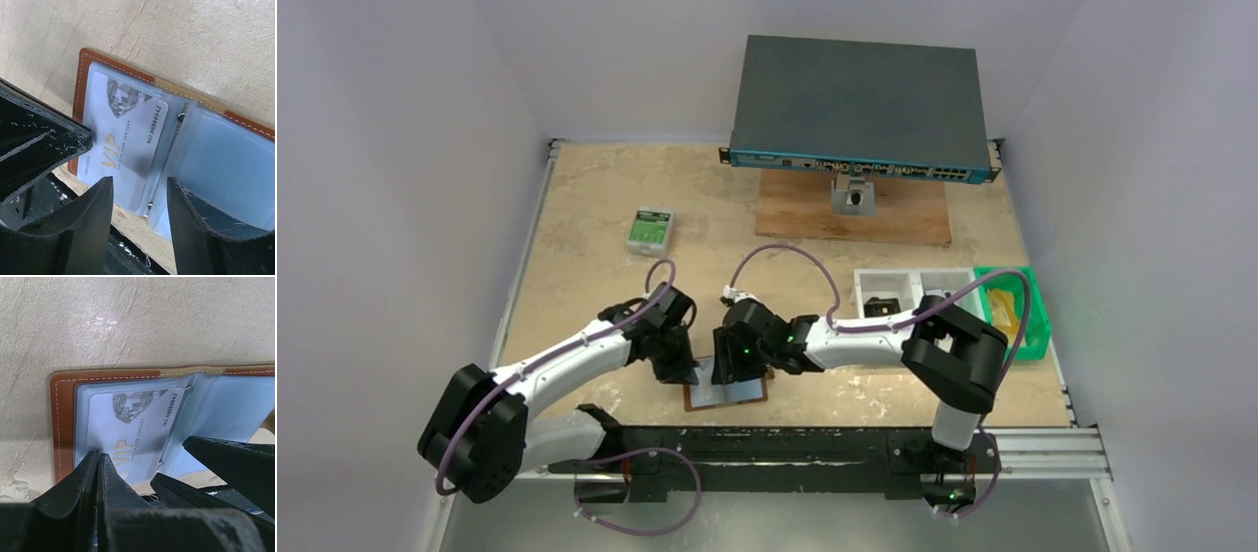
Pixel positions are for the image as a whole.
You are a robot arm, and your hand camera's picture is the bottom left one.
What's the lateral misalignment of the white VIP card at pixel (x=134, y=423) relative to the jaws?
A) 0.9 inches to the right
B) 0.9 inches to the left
A) 0.9 inches to the right
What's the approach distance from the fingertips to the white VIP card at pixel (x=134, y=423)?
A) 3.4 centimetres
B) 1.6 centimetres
B) 1.6 centimetres
